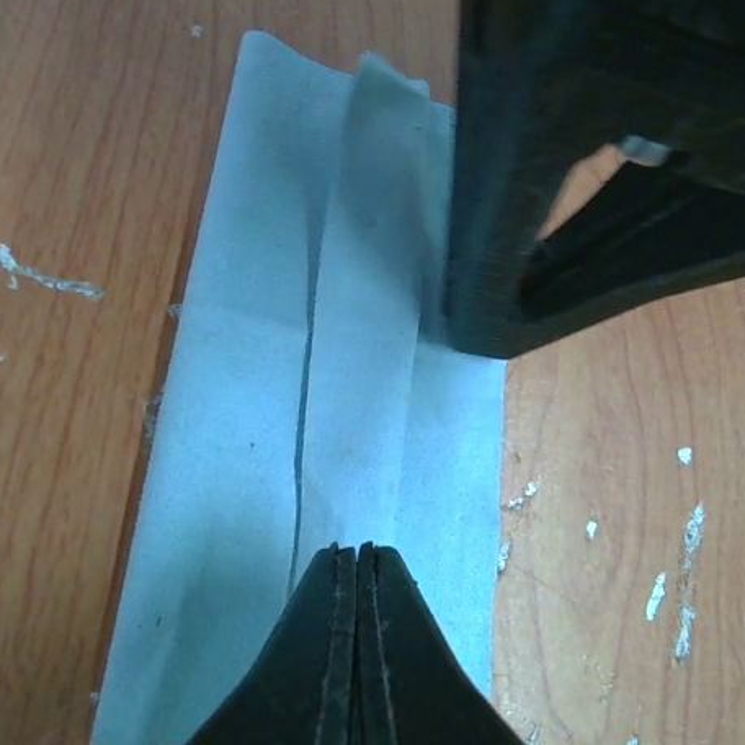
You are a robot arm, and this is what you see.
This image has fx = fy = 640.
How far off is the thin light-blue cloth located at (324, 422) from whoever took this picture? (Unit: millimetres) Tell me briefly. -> Roughly 124 millimeters.
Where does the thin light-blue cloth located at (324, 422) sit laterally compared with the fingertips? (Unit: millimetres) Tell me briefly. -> Something like 6 millimeters to the left.
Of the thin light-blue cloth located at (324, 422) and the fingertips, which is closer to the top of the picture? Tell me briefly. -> The thin light-blue cloth located at (324, 422) is nearer the top of the picture than the fingertips.
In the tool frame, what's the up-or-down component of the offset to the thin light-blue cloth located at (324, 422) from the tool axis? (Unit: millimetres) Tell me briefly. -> Estimate: 8 millimeters up.
